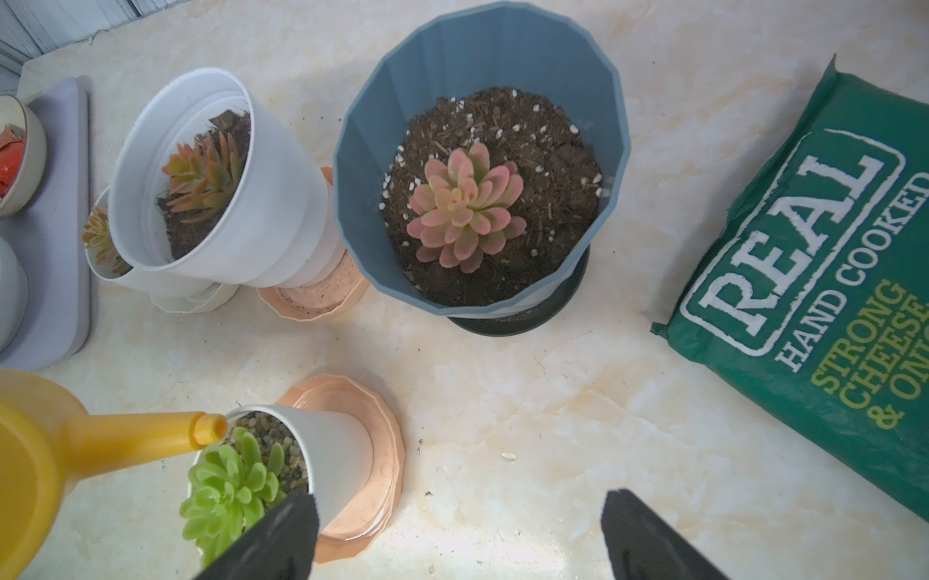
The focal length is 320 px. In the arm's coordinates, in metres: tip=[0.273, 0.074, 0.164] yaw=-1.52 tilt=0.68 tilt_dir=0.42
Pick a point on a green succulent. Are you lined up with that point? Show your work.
Green succulent: at (233, 484)
Going straight down, the gripper lands at: (520, 418)
Offset right in the image ≈ -0.139 m
Offset up in the image ≈ -0.025 m
Image right, in the arm's axes = (cos(yaw), sin(yaw)) = (cos(-1.52), sin(-1.52)) = (0.051, -0.999)
Image up, in the arm's axes = (-sin(yaw), cos(yaw)) = (0.999, 0.051)
Move = offset right × image right + offset up × image up = -0.139 × (0.051, -0.999) + (-0.025) × (0.999, 0.051) = (-0.032, 0.138) m
New position = tip + move = (0.273, 0.074) + (-0.032, 0.138) = (0.241, 0.212) m
Length of the move = √((-0.032)² + 0.138²) = 0.142 m
Lined up (within 0.02 m)? 0.142 ≥ 0.02, so no
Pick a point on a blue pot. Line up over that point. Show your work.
Blue pot: at (527, 49)
Going straight down, the gripper lands at: (520, 418)
Offset right in the image ≈ 0.020 m
Offset up in the image ≈ 0.175 m
Image right, in the arm's axes = (cos(yaw), sin(yaw)) = (cos(-1.52), sin(-1.52)) = (0.051, -0.999)
Image up, in the arm's axes = (-sin(yaw), cos(yaw)) = (0.999, 0.051)
Move = offset right × image right + offset up × image up = 0.020 × (0.051, -0.999) + 0.175 × (0.999, 0.051) = (0.176, -0.011) m
New position = tip + move = (0.273, 0.074) + (0.176, -0.011) = (0.449, 0.063) m
Length of the move = √(0.176² + (-0.011)²) = 0.176 m
Lined up already (within 0.02 m)? 0.176 ≥ 0.02, so no
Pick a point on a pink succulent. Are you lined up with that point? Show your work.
Pink succulent: at (466, 224)
Going straight down, the gripper lands at: (520, 418)
Offset right in the image ≈ -0.015 m
Offset up in the image ≈ 0.102 m
Image right, in the arm's axes = (cos(yaw), sin(yaw)) = (cos(-1.52), sin(-1.52)) = (0.051, -0.999)
Image up, in the arm's axes = (-sin(yaw), cos(yaw)) = (0.999, 0.051)
Move = offset right × image right + offset up × image up = -0.015 × (0.051, -0.999) + 0.102 × (0.999, 0.051) = (0.101, 0.020) m
New position = tip + move = (0.273, 0.074) + (0.101, 0.020) = (0.374, 0.094) m
Length of the move = √(0.101² + 0.020²) = 0.103 m
Lined up (within 0.02 m)? 0.103 ≥ 0.02, so no
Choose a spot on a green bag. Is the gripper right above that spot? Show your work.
Green bag: at (801, 312)
Going straight down, the gripper lands at: (520, 418)
Offset right in the image ≈ 0.162 m
Offset up in the image ≈ 0.065 m
Image right, in the arm's axes = (cos(yaw), sin(yaw)) = (cos(-1.52), sin(-1.52)) = (0.051, -0.999)
Image up, in the arm's axes = (-sin(yaw), cos(yaw)) = (0.999, 0.051)
Move = offset right × image right + offset up × image up = 0.162 × (0.051, -0.999) + 0.065 × (0.999, 0.051) = (0.073, -0.159) m
New position = tip + move = (0.273, 0.074) + (0.073, -0.159) = (0.346, -0.085) m
Length of the move = √(0.073² + (-0.159)²) = 0.175 m
Lined up (within 0.02 m)? 0.175 ≥ 0.02, so no
